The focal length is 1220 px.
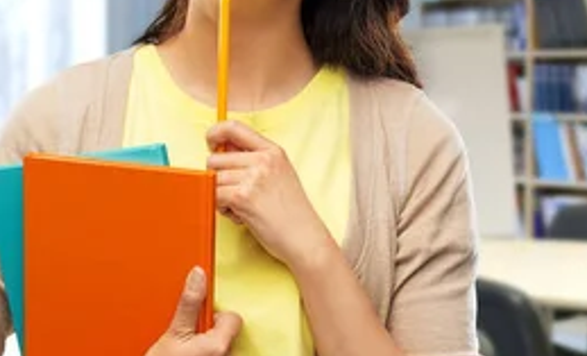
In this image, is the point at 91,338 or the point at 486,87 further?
the point at 486,87

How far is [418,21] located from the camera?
758 cm

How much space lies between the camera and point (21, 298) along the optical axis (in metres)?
0.90

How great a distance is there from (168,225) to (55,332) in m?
0.12

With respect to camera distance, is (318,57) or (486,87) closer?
(318,57)

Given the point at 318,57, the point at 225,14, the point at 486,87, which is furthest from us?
the point at 486,87

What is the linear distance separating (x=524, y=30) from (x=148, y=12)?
2.16 m

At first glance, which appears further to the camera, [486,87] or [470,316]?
[486,87]

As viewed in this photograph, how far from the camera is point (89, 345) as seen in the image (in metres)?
0.88

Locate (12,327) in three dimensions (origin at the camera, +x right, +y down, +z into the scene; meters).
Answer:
(-0.22, 0.12, 0.96)

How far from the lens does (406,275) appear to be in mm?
941

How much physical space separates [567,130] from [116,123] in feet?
18.8

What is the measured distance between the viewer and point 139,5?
704 centimetres

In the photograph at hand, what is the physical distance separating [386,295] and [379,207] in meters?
0.07

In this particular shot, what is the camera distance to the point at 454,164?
3.19 ft

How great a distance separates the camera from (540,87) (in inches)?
260

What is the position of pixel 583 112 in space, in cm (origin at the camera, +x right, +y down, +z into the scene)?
(152, -35, 644)

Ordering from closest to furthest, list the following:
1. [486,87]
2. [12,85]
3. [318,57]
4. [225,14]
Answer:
[225,14] < [318,57] < [486,87] < [12,85]

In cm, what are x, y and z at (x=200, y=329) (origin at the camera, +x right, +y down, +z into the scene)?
(-6, 10, 85)

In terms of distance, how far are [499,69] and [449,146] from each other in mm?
4561

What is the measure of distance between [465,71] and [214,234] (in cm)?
471

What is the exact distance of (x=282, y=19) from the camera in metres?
0.99

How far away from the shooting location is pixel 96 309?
87 centimetres
